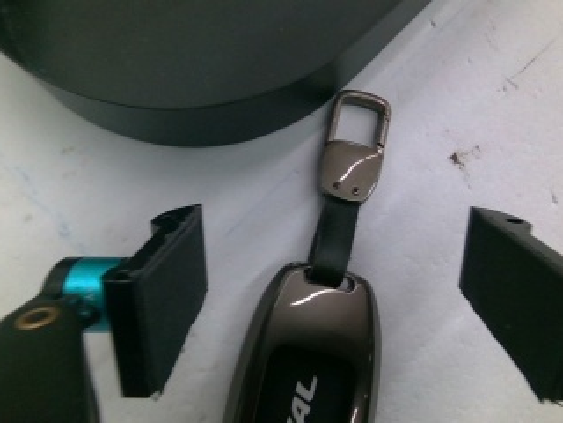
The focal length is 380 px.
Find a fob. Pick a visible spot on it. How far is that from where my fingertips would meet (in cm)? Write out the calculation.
Where the fingertips would meet: pixel (332, 233), depth: about 11.2 cm
Fob: pixel (307, 374), depth: about 10.9 cm
Ahead = object depth - fingertip depth = 10.9 - 11.2 = -0.3 cm
Right of the fingertips: about -0.8 cm
Down from the fingertips: about 4.0 cm
Distance = sqrt(ahead^2 + right^2 + down^2) = sqrt((-0.3)^2 + (-0.8)^2 + 4.0^2) = 4.1 cm
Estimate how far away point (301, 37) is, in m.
0.146
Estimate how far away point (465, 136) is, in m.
0.143
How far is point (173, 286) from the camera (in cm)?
7.9
